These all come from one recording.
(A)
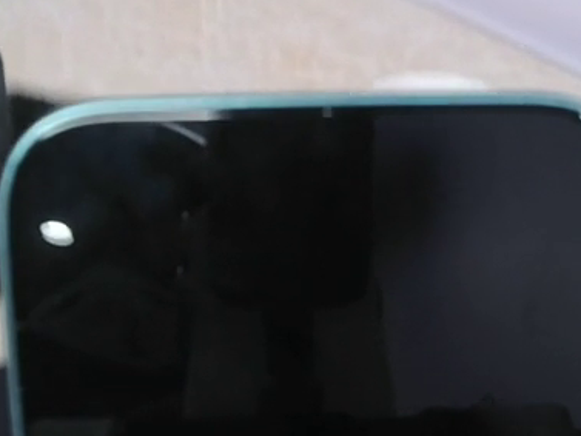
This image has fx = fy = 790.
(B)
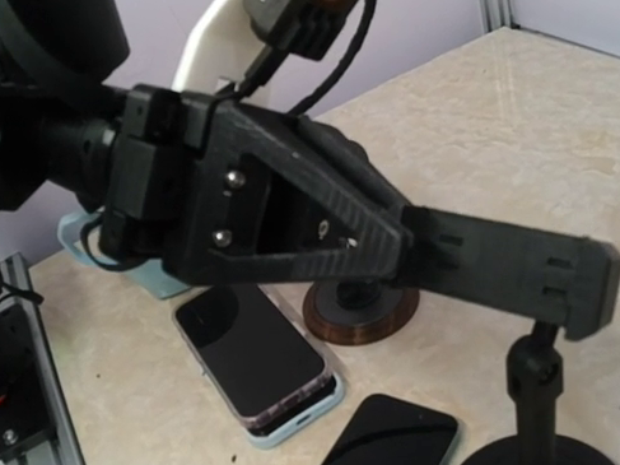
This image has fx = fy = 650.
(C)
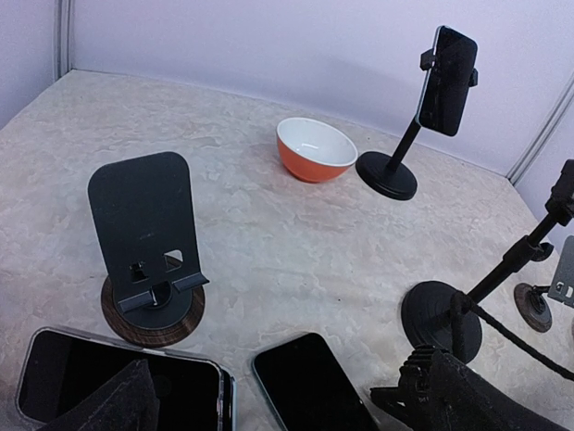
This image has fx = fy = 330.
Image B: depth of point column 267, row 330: 0.477 m
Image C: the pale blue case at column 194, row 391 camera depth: 0.202 m
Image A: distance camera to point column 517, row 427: 0.088 m
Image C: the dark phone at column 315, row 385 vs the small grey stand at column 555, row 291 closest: The dark phone
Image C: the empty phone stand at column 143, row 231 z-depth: 0.199 m
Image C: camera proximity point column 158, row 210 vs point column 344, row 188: Point column 158, row 210
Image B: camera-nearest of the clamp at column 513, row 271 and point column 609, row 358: The clamp at column 513, row 271
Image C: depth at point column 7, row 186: 0.290 m
